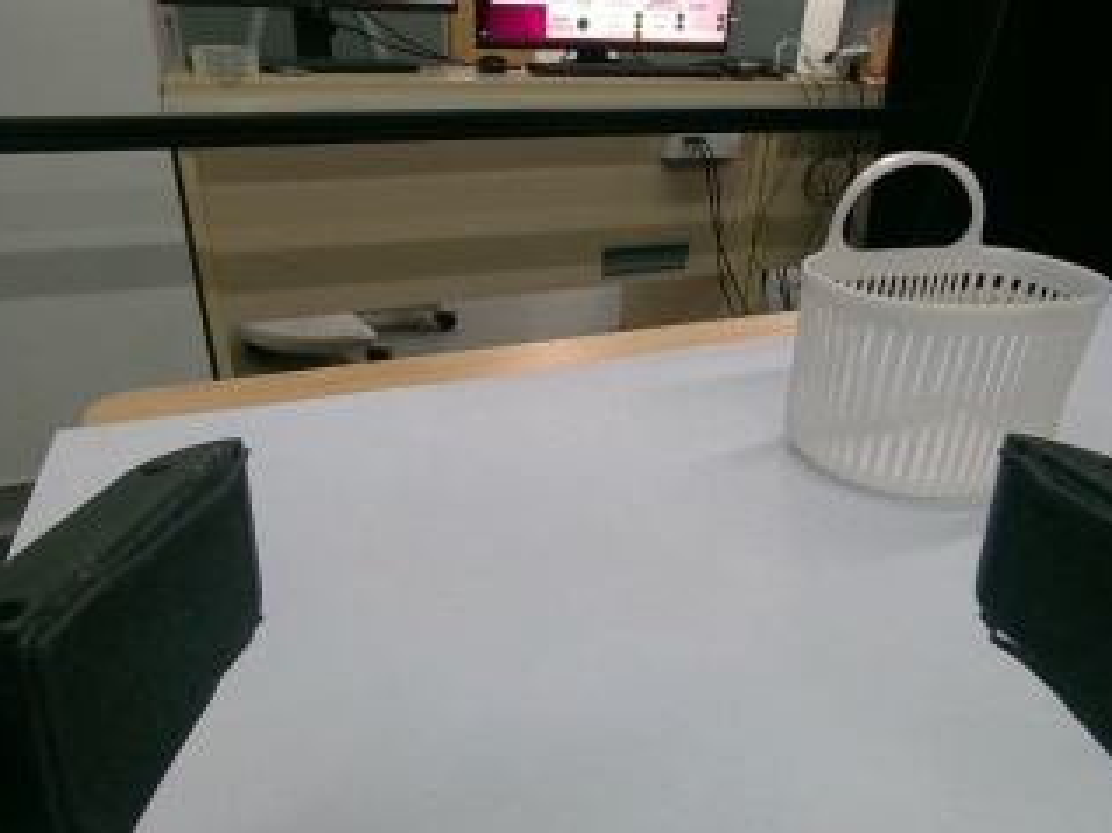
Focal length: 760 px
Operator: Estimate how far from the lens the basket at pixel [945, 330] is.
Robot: The basket at pixel [945, 330] sits about 306 mm away.
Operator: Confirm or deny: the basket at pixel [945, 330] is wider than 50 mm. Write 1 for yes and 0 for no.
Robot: 1
